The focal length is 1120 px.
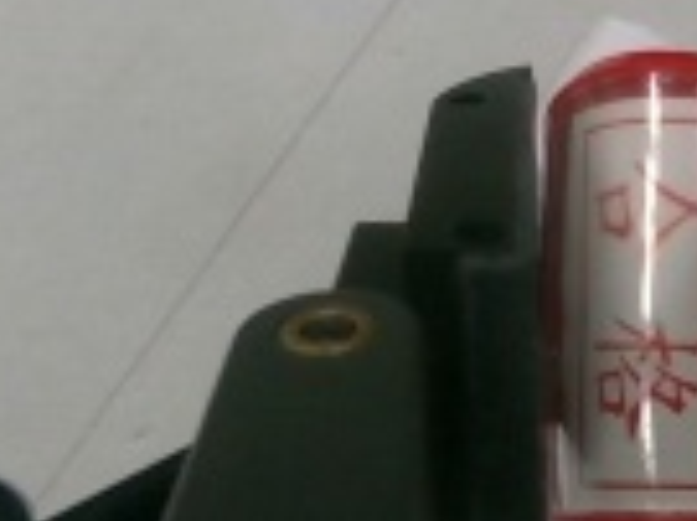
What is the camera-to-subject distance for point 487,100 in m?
0.109

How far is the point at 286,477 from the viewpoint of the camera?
0.222 feet

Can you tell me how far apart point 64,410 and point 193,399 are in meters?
0.022

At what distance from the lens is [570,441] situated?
0.330 feet

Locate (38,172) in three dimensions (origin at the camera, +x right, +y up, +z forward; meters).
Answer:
(-0.058, 0.017, 0.232)

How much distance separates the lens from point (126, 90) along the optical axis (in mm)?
237

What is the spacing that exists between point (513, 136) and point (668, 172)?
0.049 ft

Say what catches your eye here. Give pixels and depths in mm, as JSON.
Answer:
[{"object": "red cylindrical stamp", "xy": [658, 296], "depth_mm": 99}]

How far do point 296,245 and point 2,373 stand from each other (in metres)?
0.056

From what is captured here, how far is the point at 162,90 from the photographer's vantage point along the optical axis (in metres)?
0.236

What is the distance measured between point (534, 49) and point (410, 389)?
0.551ft

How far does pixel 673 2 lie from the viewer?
0.760ft

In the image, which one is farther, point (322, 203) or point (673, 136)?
point (322, 203)

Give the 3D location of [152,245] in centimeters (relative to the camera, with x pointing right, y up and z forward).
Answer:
(-3.5, 0.3, 22.3)

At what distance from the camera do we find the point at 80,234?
0.739 feet

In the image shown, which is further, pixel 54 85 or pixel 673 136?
pixel 54 85

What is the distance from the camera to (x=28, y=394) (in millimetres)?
214

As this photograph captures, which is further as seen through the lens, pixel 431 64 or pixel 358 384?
pixel 431 64
